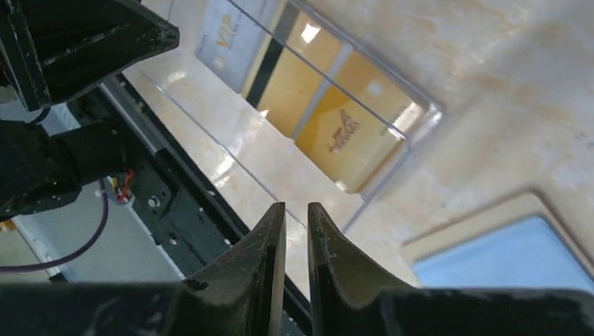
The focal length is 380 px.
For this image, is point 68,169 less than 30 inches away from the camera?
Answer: Yes.
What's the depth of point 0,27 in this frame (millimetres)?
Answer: I'd estimate 143 millimetres.
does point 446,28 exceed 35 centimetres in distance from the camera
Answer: No.
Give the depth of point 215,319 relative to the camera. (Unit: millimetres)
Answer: Estimated at 44 millimetres.
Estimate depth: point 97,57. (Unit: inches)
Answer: Roughly 7.5 inches from the viewpoint.
